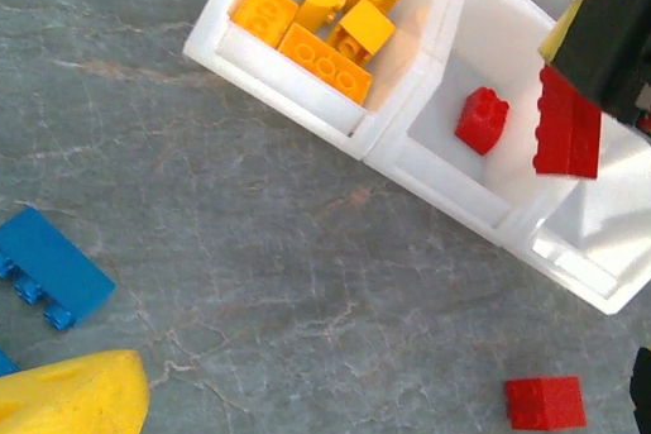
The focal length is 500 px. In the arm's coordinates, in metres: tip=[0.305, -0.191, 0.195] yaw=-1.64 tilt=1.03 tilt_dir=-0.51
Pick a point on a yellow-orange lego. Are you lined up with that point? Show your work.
Yellow-orange lego: at (300, 46)
Going straight down, the gripper lands at: (165, 402)
Offset right in the picture ≈ 0.041 m
Offset up in the picture ≈ 0.208 m
Picture right, in the arm's axes = (cos(yaw), sin(yaw)) = (cos(-1.64), sin(-1.64)) = (-0.069, -0.998)
Picture up, in the arm's axes = (-sin(yaw), cos(yaw)) = (0.998, -0.069)
Move = offset right × picture right + offset up × picture up = 0.041 × (-0.069, -0.998) + 0.208 × (0.998, -0.069) = (0.205, -0.055) m
Goal = tip + move = (0.305, -0.191) + (0.205, -0.055) = (0.510, -0.246) m
Distance to move = √(0.205² + (-0.055)²) = 0.212 m
Lined up (within 0.02 m)? 0.212 ≥ 0.02, so no
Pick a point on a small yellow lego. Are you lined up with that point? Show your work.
Small yellow lego: at (364, 29)
Going straight down, the gripper lands at: (165, 402)
Offset right in the picture ≈ 0.083 m
Offset up in the picture ≈ 0.235 m
Picture right, in the arm's axes = (cos(yaw), sin(yaw)) = (cos(-1.64), sin(-1.64)) = (-0.069, -0.998)
Picture up, in the arm's axes = (-sin(yaw), cos(yaw)) = (0.998, -0.069)
Move = offset right × picture right + offset up × picture up = 0.083 × (-0.069, -0.998) + 0.235 × (0.998, -0.069) = (0.229, -0.099) m
Goal = tip + move = (0.305, -0.191) + (0.229, -0.099) = (0.534, -0.290) m
Distance to move = √(0.229² + (-0.099)²) = 0.249 m
Lined up (within 0.02 m)? 0.249 ≥ 0.02, so no
